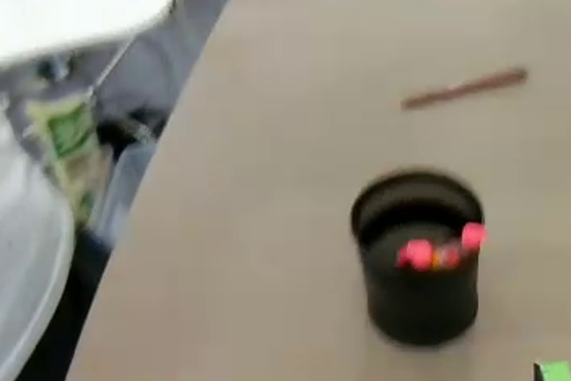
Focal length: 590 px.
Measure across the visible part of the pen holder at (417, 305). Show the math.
Physical size ≈ 11.9 cm
Edges: (417, 170), (417, 344)
Size in the image = 344 - 170 = 174 px
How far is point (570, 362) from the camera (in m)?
0.390
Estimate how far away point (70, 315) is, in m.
0.686
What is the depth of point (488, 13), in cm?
68.9
